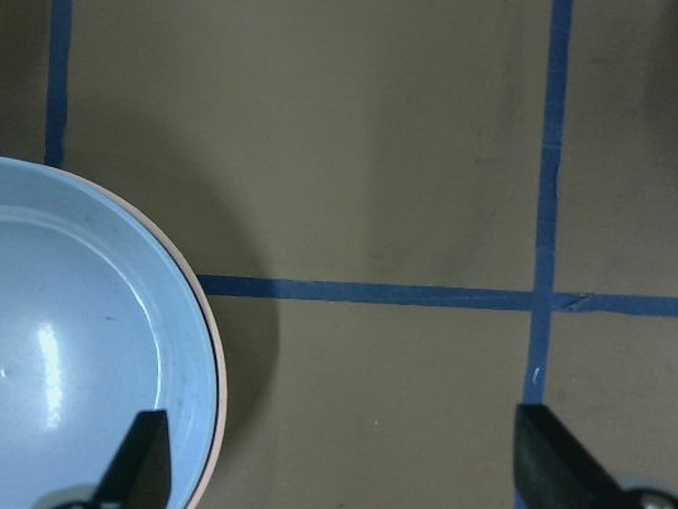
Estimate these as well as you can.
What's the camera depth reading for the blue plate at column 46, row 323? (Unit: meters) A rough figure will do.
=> 0.28m
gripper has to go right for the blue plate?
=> Nope
